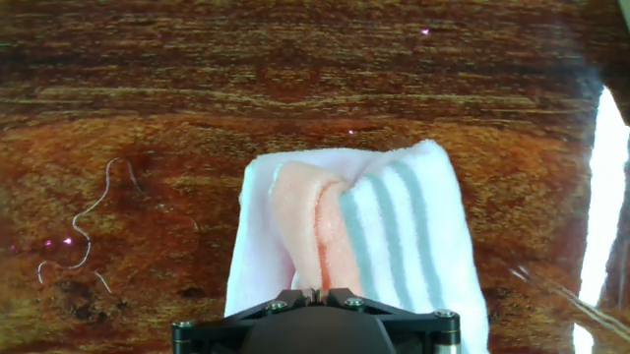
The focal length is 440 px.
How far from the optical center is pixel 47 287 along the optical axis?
1.170 ft

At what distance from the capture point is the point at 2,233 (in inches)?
13.81

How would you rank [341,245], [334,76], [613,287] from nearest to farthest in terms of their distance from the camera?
[341,245] → [334,76] → [613,287]

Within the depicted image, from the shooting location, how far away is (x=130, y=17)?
1.095 feet

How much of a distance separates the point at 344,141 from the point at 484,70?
4.69 inches

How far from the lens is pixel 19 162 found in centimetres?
34.5

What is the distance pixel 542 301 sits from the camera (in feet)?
1.189

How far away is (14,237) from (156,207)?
0.378 ft

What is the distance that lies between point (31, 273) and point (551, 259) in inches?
16.36

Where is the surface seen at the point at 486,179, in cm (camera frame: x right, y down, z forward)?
(13.2, -0.3, 35.0)

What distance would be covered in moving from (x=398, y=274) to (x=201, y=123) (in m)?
0.189

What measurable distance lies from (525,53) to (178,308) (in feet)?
1.101

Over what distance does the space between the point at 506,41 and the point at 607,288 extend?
21.5 cm

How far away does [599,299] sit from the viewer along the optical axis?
36.3cm

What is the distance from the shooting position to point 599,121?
0.345m

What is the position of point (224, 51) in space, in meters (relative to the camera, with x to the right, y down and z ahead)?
(-0.071, -0.100, 0.337)

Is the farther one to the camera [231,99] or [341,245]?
[231,99]

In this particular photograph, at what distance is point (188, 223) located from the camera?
352 millimetres

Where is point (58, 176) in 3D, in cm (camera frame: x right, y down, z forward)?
(-20.2, -0.5, 34.7)

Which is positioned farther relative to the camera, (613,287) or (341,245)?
(613,287)

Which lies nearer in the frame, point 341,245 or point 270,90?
point 341,245

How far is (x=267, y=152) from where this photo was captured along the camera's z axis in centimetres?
34.6

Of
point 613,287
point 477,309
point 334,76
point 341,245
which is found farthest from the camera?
point 613,287
